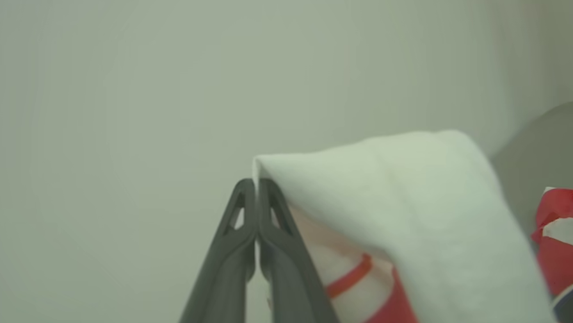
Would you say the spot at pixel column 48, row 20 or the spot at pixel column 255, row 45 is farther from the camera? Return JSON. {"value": "spot at pixel column 255, row 45"}
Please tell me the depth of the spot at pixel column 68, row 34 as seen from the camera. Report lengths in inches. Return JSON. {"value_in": 15.8}
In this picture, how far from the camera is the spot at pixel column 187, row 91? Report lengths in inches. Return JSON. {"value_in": 19.4}
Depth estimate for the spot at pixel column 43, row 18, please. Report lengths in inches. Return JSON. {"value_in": 15.1}
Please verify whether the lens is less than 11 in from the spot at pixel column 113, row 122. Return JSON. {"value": false}
